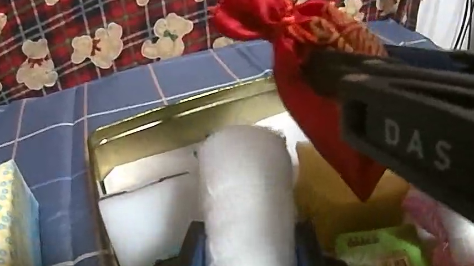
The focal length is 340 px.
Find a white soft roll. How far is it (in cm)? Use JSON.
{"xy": [244, 211], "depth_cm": 11.0}
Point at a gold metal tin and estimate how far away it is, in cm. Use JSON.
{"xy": [172, 114], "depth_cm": 25.8}
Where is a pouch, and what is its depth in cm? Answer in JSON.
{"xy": [321, 121], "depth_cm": 14.8}
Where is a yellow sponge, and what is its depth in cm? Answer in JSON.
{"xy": [327, 206], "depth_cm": 18.4}
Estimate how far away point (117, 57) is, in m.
0.425
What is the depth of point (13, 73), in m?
0.355
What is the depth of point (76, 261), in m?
0.201
